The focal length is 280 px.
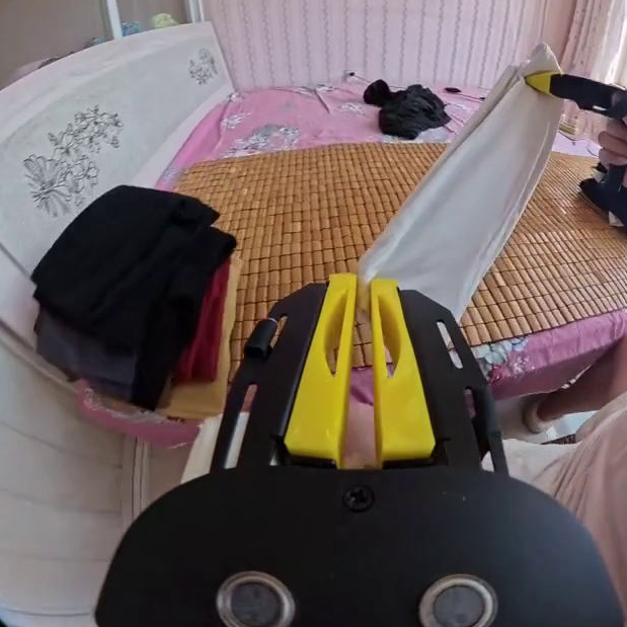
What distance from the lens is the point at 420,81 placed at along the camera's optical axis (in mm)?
1373

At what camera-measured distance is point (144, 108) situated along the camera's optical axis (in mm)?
720

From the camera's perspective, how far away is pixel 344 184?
0.71 m

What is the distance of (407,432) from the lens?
0.07m

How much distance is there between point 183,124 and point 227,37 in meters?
0.84

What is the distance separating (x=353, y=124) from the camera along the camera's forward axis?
0.97m

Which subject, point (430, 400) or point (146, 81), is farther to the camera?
point (146, 81)

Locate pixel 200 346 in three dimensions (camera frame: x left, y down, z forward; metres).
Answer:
(0.165, 0.050, 0.403)

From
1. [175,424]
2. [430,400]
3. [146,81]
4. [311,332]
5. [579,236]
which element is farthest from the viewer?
[146,81]

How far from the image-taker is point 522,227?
54.7cm

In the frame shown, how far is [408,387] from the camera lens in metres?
0.07

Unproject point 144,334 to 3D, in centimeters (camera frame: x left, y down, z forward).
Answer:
(21.4, 3.2, 33.3)

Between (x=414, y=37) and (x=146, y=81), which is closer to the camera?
(x=146, y=81)

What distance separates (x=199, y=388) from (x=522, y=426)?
947 mm

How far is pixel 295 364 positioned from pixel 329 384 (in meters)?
0.01

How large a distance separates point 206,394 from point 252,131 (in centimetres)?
106.2

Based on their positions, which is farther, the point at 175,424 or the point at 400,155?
the point at 400,155

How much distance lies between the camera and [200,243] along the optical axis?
1.245 ft

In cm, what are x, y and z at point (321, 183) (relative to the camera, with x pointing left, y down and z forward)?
(-1.3, -34.9, 72.3)

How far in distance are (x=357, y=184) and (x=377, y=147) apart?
26.1cm

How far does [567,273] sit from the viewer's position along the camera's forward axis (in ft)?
1.49

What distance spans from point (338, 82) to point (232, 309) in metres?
1.68

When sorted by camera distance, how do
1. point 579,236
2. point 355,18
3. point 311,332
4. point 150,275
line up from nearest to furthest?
1. point 311,332
2. point 150,275
3. point 579,236
4. point 355,18
